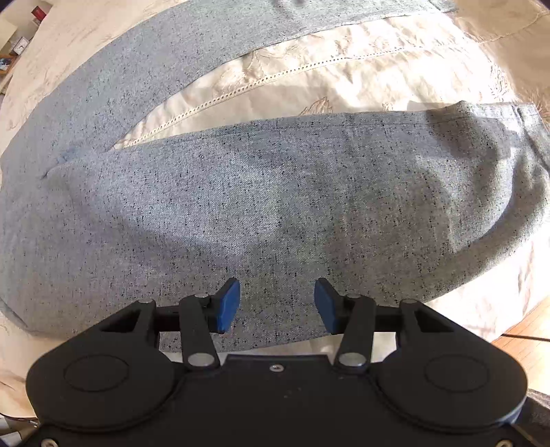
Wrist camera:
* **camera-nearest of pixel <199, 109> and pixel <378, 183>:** Pixel <378, 183>
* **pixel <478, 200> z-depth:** 17.6 cm
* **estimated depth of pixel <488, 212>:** 17.1 cm
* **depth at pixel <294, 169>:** 20.3 cm
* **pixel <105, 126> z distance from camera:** 24.4 cm
